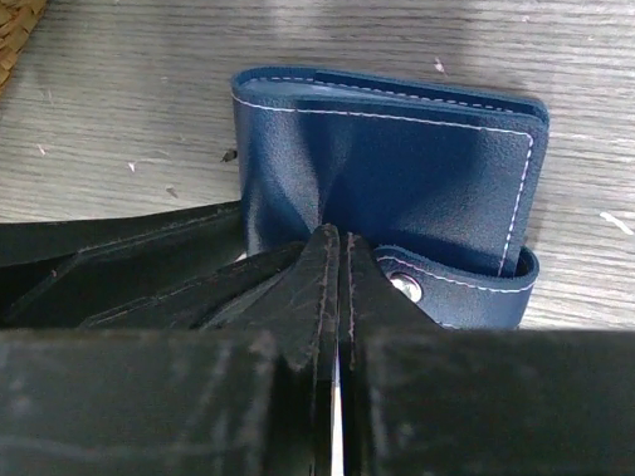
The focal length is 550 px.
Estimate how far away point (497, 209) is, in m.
0.13
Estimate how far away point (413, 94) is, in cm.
12.9
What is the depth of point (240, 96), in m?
0.13
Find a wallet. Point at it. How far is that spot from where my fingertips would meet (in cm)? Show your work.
Where the fingertips would meet: pixel (340, 245), depth ≈ 14.9 cm
Wallet: pixel (397, 160), depth ≈ 13.1 cm
Ahead = object depth − fingertip depth = 13.1 − 14.9 = -1.8 cm
Right of the fingertips ≈ 1.4 cm
Down from the fingertips ≈ -2.3 cm
Straight-line distance = √(ahead² + right² + down²) = √((-1.8)² + 1.4² + (-2.3)²) = 3.2 cm
